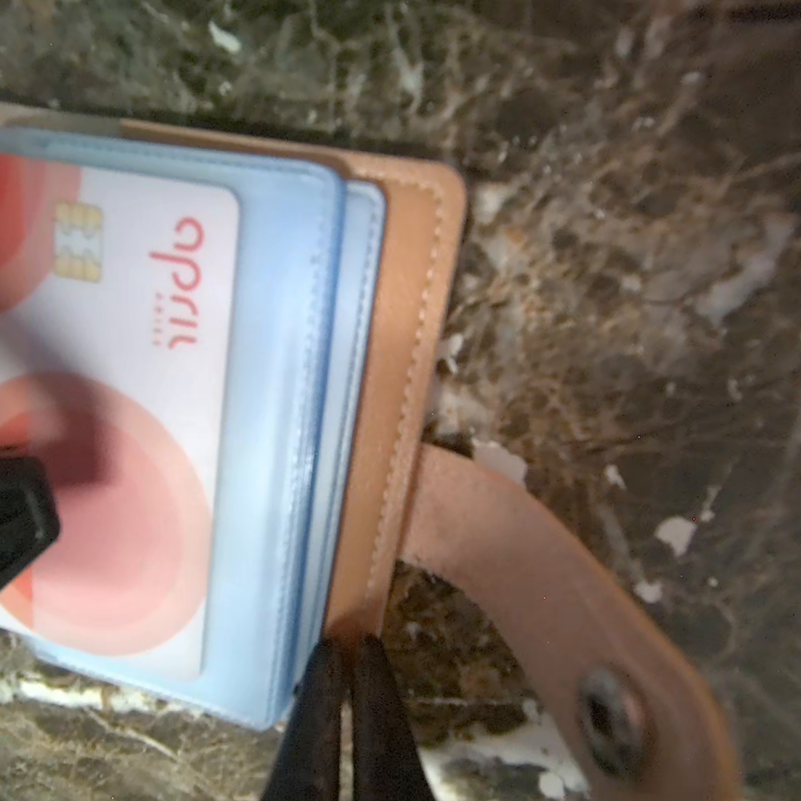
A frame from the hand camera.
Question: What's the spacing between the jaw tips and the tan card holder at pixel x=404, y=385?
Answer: 2.1 in

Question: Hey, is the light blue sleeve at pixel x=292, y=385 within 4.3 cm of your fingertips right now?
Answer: No

